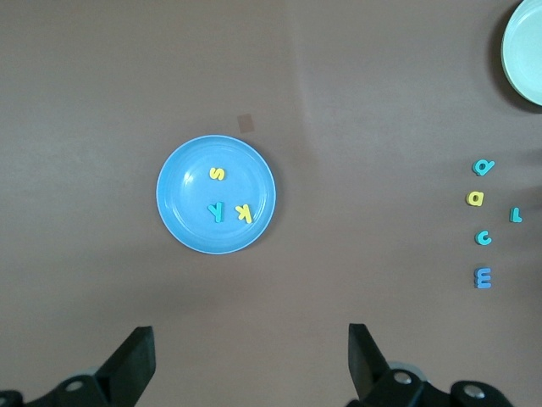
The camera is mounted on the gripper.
The blue plate @ [198, 195] lies to the gripper's left.
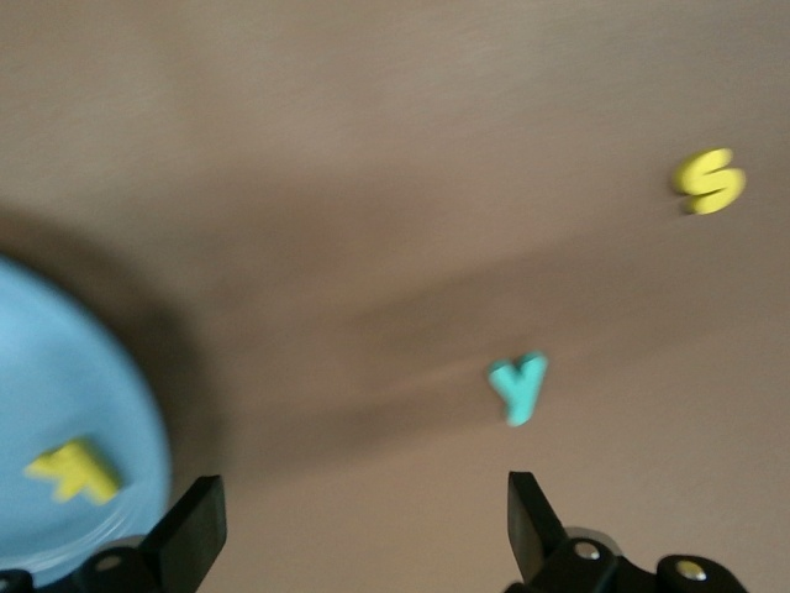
The blue plate @ [72, 383] lies to the gripper's left.
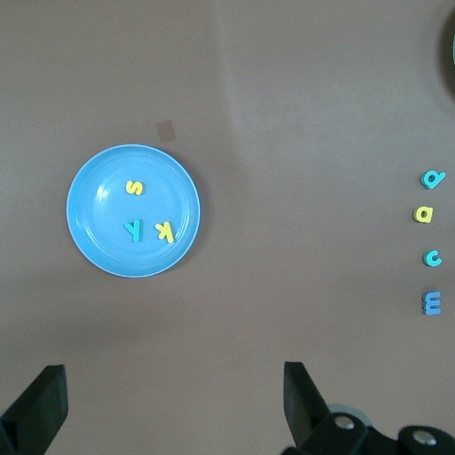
The blue plate @ [105, 206] lies to the gripper's left.
